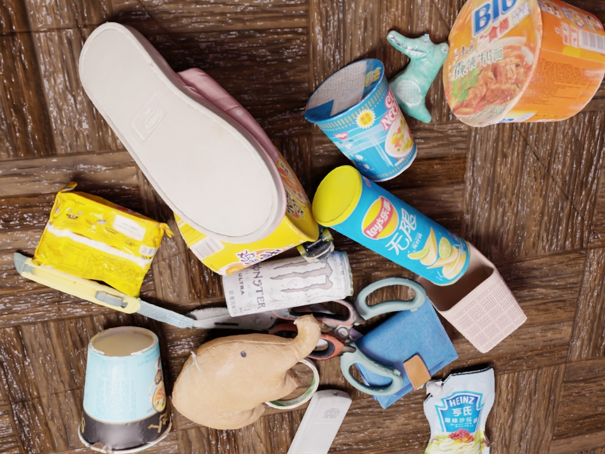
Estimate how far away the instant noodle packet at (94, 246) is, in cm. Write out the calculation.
Edges: (48, 218), (150, 264)
Physical span across the line of sight ~ 12.5 cm
Span in the image = sqrt((150 - 48)**2 + (264 - 218)**2) = 112 px
Focal length ~ 580 px
Depth = focal length * physical span / span in the image = 580 * 12.5 / 112 = 64.7 cm
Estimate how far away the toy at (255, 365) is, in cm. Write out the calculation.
Edges: (173, 387), (313, 350)
Physical span across the line of sight ~ 17.6 cm
Span in the image = sqrt((313 - 173)**2 + (387 - 350)**2) = 145 px
Depth = focal length * physical span / span in the image = 580 * 17.6 / 145 = 70.4 cm
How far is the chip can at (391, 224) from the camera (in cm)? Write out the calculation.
Edges: (318, 187), (469, 264)
Physical span across the line of sight ~ 20.1 cm
Span in the image = sqrt((469 - 318)**2 + (264 - 187)**2) = 169 px
Depth = focal length * physical span / span in the image = 580 * 20.1 / 169 = 69.0 cm
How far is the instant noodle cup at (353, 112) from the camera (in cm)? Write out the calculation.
Edges: (325, 79), (412, 163)
Physical span across the line of sight ~ 13.3 cm
Span in the image = sqrt((412 - 325)**2 + (163 - 79)**2) = 121 px
Depth = focal length * physical span / span in the image = 580 * 13.3 / 121 = 63.8 cm
